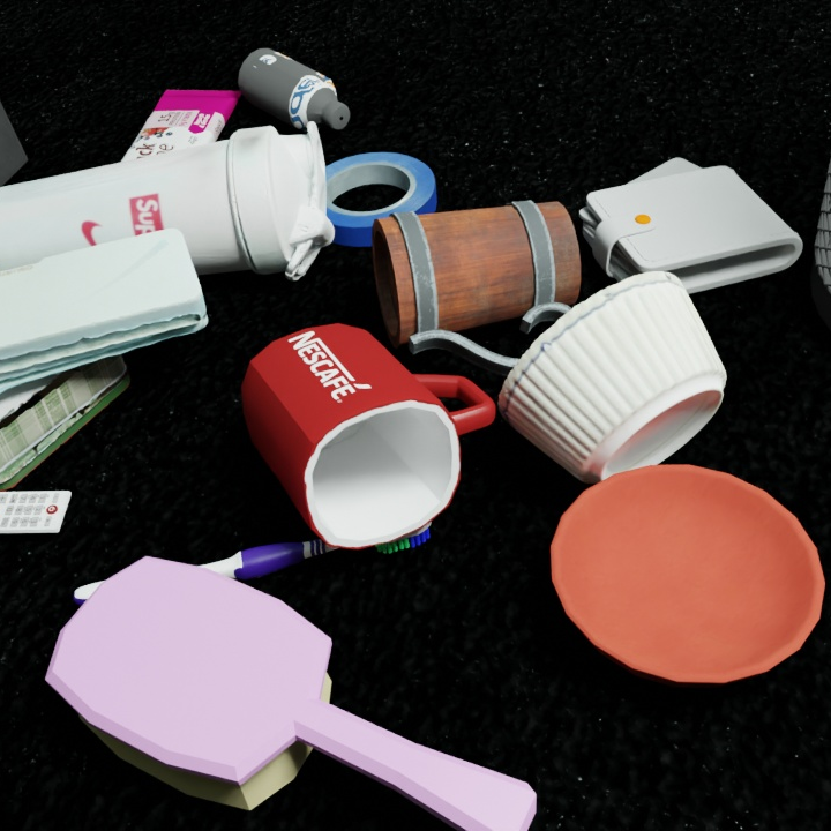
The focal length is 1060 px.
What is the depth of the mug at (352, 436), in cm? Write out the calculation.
Edge pixels: (240, 386), (455, 493)
Actual size ≈ 12.5 cm
Apparent size = sqrt((455 - 240)^2 + (493 - 386)^2) = 240 px
Distance from the camera = focal length * actual size / apparent size = 1060 * 12.5 / 240 = 55.2 cm
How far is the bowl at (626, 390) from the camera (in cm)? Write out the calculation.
Edge pixels: (517, 432), (686, 291)
Actual size ≈ 11.4 cm
Apparent size = sqrt((686 - 517)^2 + (432 - 291)^2) = 220 px
Distance from the camera = focal length * actual size / apparent size = 1060 * 11.4 / 220 = 54.9 cm
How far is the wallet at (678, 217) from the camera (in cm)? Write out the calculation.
Edge pixels: (596, 261), (779, 215)
Actual size ≈ 12.3 cm
Apparent size = sqrt((779 - 596)^2 + (261 - 215)^2) = 189 px
Distance from the camera = focal length * actual size / apparent size = 1060 * 12.3 / 189 = 69.0 cm
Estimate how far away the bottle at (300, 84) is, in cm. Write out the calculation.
Edge pixels: (242, 63), (348, 122)
Actual size ≈ 9.6 cm
Apparent size = sqrt((348 - 242)^2 + (122 - 63)^2) = 121 px
Distance from the camera = focal length * actual size / apparent size = 1060 * 9.6 / 121 = 84.1 cm
